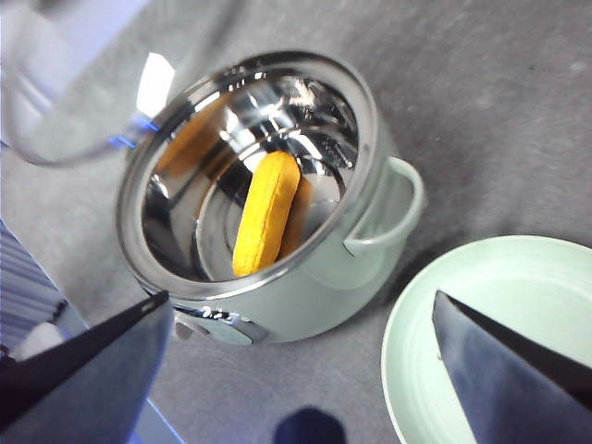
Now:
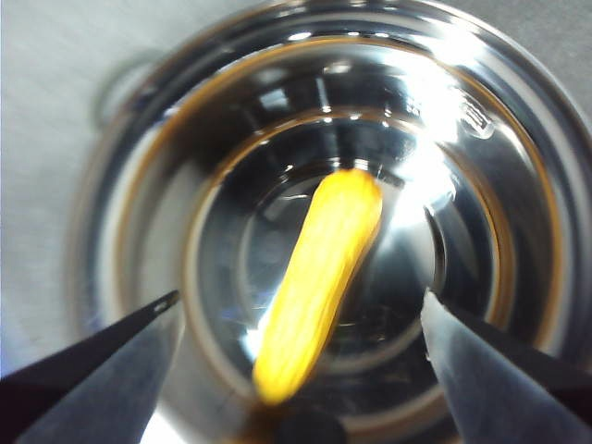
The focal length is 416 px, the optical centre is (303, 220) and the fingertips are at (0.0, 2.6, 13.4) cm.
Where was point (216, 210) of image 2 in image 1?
[214, 198]
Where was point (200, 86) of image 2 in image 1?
[184, 124]
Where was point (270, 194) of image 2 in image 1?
[241, 189]
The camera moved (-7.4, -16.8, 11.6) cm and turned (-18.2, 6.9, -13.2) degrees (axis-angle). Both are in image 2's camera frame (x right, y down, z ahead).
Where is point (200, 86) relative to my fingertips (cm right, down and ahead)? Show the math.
In image 1: (184, 124)
Lens distortion: small
Without the rotation = (184, 124) rotated by (18.2, -6.9, 13.2) degrees = (152, -77)
Disparity in y = -77 - 86 = -163 px
Pixels from centre = -77 - 220 = -297 px
Depth = (focal length * move down - pixels from centre * move ahead) / disparity = (416 * (-16.8) - (-297) * 11.6) / (-163) = (-6988.8 - (-3445.2)) / (-163) = -3543.6 / (-163) = 21.7 cm
Right of the camera = (x - centre x) * depth / focal length = (200 - 303) * 21.7 / 416 = -5.4 cm
Down from the camera = (y - centre y) * depth / focal length = (86 - 220) * 21.7 / 416 = -7.0 cm
From the fingertips = (right, down, depth) - fingertips = (-5.4, -7.0, 21.7) - (0.0, 2.6, 13.4) = (-5.4, -9.6, 8.3) cm
Between the fingers? no
